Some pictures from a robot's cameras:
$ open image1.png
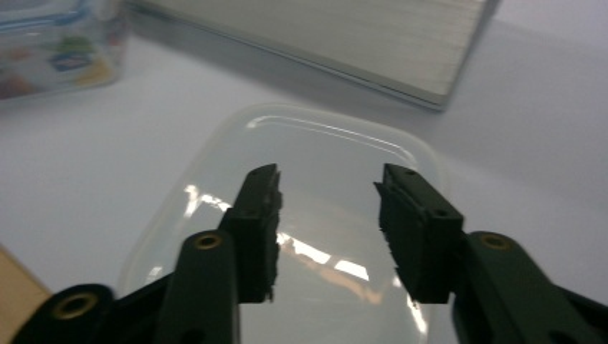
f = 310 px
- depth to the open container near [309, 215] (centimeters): 20.0
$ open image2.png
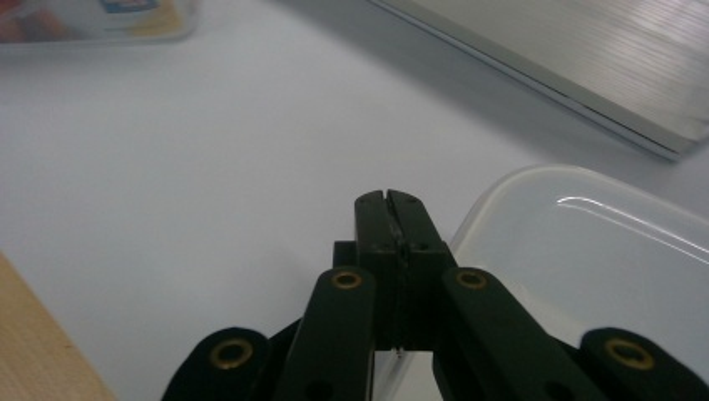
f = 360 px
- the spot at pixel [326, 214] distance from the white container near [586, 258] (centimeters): 12.1
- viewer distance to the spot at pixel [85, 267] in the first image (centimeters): 18.9
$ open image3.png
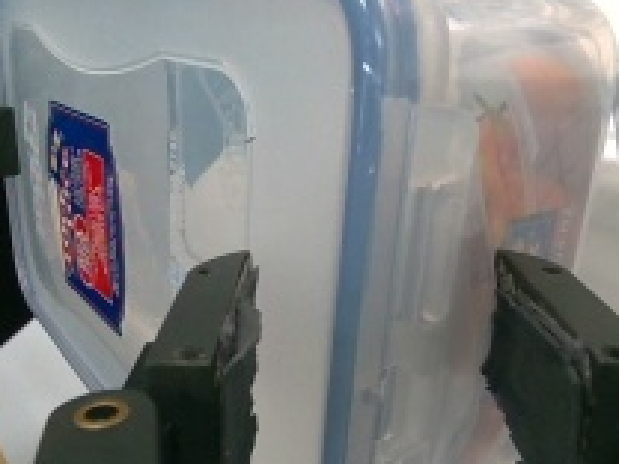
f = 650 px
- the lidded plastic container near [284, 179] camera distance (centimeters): 9.6
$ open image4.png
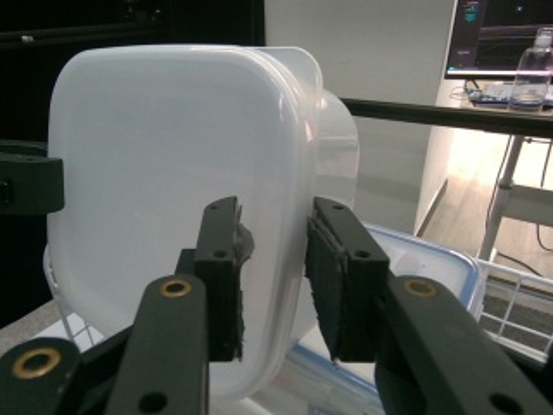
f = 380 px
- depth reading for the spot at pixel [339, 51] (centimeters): 153.1
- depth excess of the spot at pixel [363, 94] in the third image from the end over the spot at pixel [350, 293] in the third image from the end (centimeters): 14.3
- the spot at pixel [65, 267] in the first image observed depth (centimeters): 19.0
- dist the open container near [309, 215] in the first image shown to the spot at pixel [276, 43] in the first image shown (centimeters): 17.3
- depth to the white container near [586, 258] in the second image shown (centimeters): 16.4
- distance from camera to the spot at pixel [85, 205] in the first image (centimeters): 21.4
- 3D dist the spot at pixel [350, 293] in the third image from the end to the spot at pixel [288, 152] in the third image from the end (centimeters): 13.5
